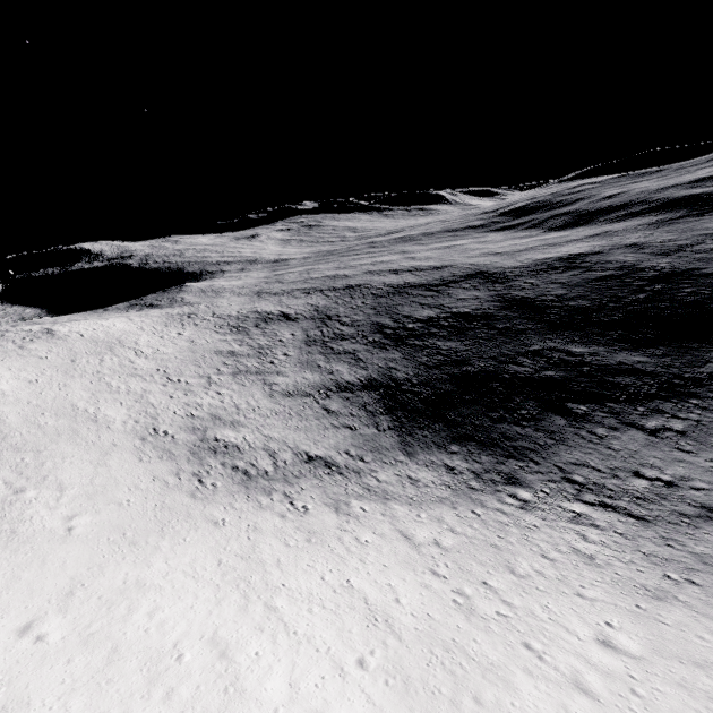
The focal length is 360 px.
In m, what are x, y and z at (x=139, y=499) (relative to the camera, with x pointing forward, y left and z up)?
(26.85, 16.08, -10.65)

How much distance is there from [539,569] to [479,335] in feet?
118

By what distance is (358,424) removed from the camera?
39.3 m

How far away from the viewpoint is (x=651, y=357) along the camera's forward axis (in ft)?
131

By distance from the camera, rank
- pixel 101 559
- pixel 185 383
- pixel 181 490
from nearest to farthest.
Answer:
pixel 101 559, pixel 181 490, pixel 185 383

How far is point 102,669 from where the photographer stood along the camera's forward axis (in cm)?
1431

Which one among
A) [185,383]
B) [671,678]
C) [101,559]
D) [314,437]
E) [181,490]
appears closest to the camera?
[671,678]

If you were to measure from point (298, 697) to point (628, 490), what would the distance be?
82.9ft

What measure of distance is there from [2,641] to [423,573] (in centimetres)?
1976

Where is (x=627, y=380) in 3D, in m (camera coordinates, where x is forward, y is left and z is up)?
(37.38, -27.90, -2.55)

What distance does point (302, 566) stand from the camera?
22031 mm

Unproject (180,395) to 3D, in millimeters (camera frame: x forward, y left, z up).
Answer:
(41508, 20199, -4528)

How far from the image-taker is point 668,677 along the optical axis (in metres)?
14.5

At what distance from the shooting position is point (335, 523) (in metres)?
26.5

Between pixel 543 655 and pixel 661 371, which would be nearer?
pixel 543 655

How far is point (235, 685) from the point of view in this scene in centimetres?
1395

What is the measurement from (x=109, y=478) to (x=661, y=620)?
3563 centimetres

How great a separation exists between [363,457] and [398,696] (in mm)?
21523

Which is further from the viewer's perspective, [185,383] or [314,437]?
[185,383]

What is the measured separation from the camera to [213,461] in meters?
32.3

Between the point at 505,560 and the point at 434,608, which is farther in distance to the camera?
the point at 505,560

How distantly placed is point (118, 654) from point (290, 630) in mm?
7078

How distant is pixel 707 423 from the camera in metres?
29.6
